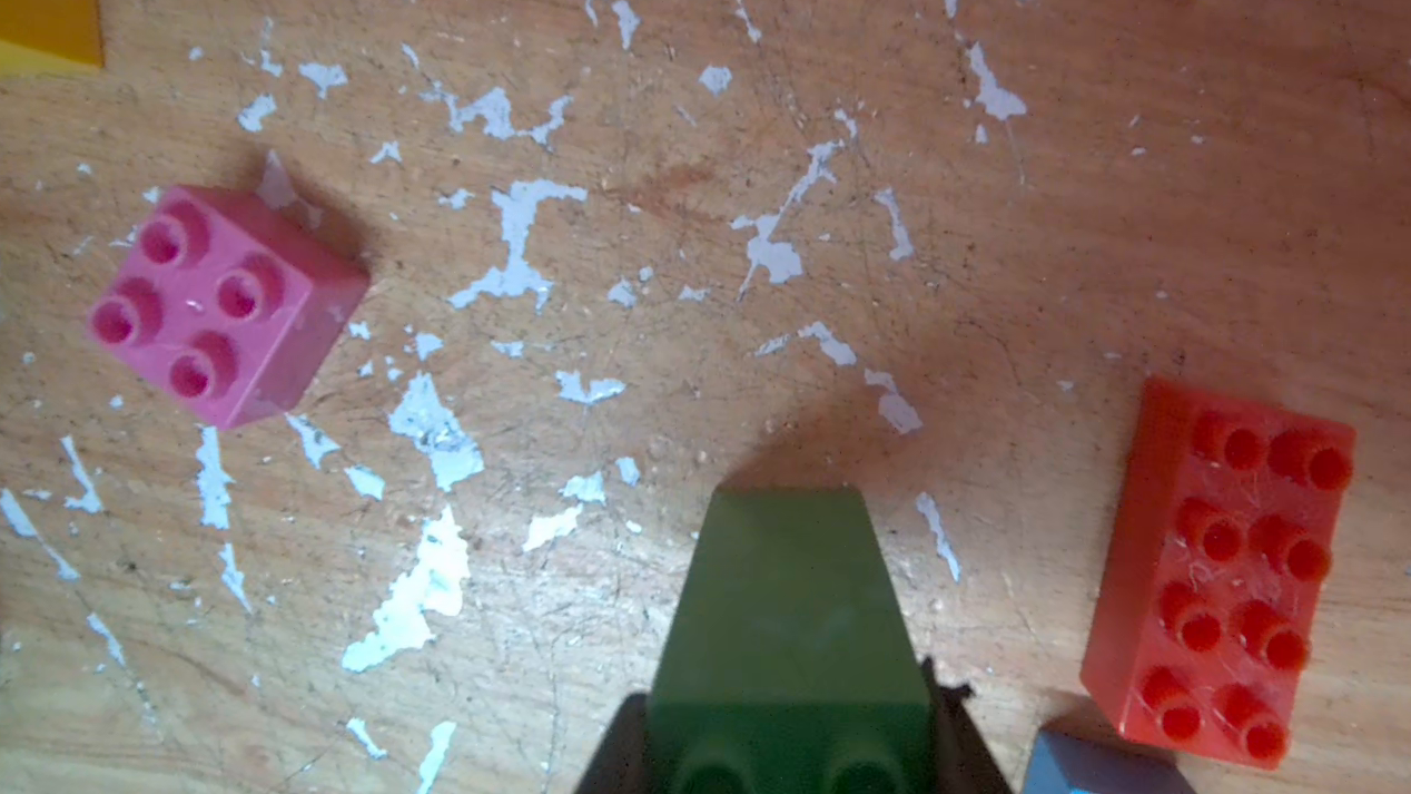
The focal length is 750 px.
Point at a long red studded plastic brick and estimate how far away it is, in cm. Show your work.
Location: (1240, 472)
Edges: (1174, 748), (1255, 402)
Span in the image = √((1255 - 1174)² + (748 - 402)²) = 355 px
Real span ≈ 6.1 cm
Distance = focal length × real span / span in the image = 750 × 6.1 / 355 = 12.9 cm
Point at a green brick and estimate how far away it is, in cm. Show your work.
Location: (787, 727)
Edges: (646, 736), (929, 740)
Span in the image = √((929 - 646)² + (740 - 736)²) = 283 px
Real span ≈ 3.0 cm
Distance = focal length × real span / span in the image = 750 × 3.0 / 283 = 8.0 cm
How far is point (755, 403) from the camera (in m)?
0.15
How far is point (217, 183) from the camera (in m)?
0.15
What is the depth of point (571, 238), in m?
0.15
